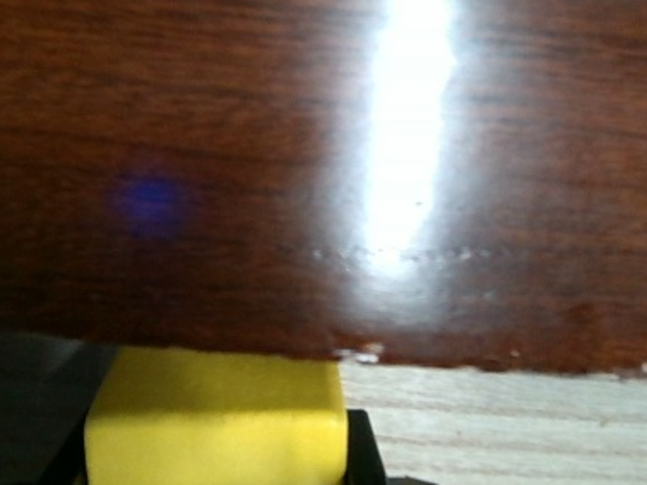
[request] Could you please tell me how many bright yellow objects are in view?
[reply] One
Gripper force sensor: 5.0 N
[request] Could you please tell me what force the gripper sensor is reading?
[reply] 5.0 N
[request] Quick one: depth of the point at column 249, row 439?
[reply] 0.130 m
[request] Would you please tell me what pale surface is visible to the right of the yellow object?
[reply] A light, streaked, wood-like surface
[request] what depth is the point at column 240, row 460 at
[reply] 0.131 m
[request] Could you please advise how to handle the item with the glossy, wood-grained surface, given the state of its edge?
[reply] Gently, avoiding the chipped edge
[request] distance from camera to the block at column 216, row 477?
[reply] 0.131 m
